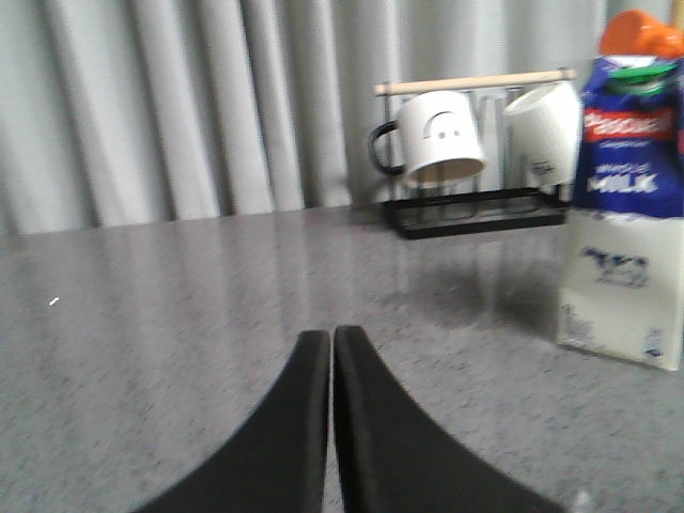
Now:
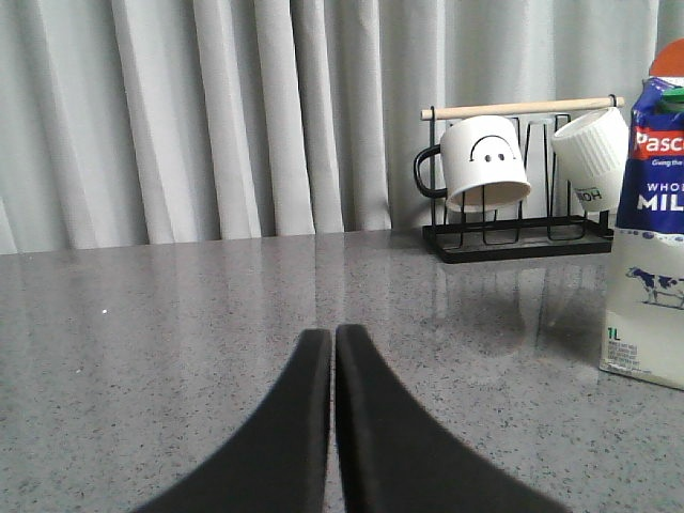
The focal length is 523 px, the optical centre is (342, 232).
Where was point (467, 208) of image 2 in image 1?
[425, 184]
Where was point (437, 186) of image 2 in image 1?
[394, 163]
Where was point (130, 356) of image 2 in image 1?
[83, 349]
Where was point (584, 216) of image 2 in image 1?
[537, 188]
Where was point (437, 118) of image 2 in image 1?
[392, 93]
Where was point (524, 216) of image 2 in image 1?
[480, 189]
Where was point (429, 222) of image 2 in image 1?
[387, 198]
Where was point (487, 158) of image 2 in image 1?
[443, 135]
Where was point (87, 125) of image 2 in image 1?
[24, 102]
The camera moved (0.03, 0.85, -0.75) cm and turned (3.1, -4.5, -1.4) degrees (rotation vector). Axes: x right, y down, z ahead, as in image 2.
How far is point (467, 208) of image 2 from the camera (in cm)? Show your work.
Same point in image 1: (425, 184)
Lens distortion: small
Corrected for the turn = (425, 184) rotated by (-3.1, 4.5, 1.4) degrees = (468, 214)
Shift in y = 214 - 208 = 6 px, too small to triangulate
Depth by eye ~ 63.6 cm
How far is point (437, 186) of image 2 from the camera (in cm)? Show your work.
Same point in image 1: (394, 163)
Lens distortion: small
Corrected for the turn = (394, 163) rotated by (-3.1, 4.5, 1.4) degrees = (437, 193)
Shift in y = 193 - 186 = 7 px, too small to triangulate
Depth by eye ~ 68.3 cm
